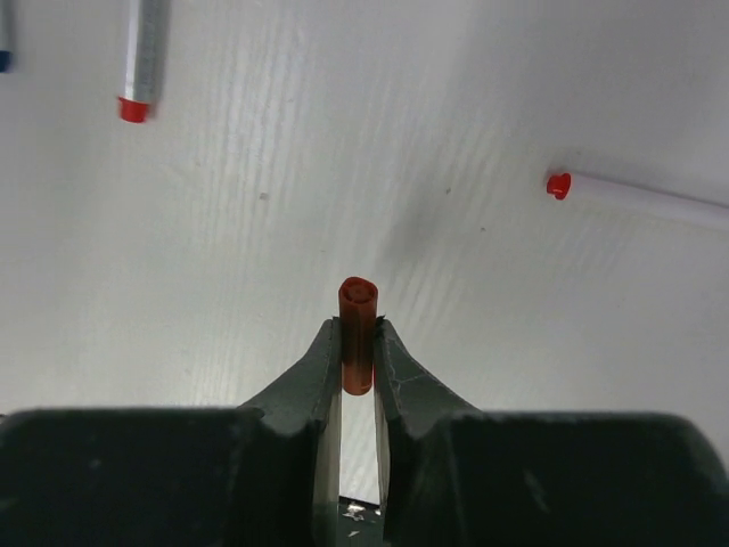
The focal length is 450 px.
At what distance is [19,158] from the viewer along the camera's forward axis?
169mm

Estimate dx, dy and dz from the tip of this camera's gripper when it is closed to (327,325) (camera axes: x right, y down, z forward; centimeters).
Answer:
(-0.9, -0.1, -1.3)

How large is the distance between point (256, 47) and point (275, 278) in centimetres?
8.6

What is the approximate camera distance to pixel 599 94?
0.149 meters

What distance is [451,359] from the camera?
19.6 cm

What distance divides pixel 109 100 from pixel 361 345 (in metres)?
0.126

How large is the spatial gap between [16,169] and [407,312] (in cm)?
16.4

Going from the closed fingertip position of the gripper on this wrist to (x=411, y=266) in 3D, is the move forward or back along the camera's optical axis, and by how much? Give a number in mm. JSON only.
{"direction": "forward", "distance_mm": 29}

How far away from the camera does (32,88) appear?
158mm

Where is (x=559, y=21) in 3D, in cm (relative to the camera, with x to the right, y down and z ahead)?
(6.2, -8.1, 14.0)

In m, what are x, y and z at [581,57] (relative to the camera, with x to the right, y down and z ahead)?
(0.071, -0.071, 0.144)

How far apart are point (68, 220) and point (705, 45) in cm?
23.8

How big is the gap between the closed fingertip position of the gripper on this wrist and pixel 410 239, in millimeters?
44

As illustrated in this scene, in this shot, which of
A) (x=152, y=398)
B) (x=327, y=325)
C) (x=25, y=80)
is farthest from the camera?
(x=152, y=398)

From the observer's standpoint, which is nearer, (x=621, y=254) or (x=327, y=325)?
(x=327, y=325)

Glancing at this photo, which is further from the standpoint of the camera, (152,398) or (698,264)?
(152,398)

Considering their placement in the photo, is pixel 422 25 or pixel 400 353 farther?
pixel 422 25

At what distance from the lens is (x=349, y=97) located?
0.154 meters

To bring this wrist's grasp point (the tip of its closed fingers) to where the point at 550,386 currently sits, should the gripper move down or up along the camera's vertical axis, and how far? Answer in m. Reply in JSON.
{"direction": "down", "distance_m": 0.033}

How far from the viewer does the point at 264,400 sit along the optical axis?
0.268ft

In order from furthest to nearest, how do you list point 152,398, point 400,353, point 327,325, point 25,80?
point 152,398 > point 25,80 > point 327,325 > point 400,353

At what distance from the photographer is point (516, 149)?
0.517 ft

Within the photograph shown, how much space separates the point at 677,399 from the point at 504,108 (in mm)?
153

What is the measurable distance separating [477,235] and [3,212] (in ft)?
0.626

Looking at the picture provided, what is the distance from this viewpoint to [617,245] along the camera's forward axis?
0.170 m

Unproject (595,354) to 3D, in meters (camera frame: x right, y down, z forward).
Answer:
(0.100, 0.035, 0.191)

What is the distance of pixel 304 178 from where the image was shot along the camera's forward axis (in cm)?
16.6
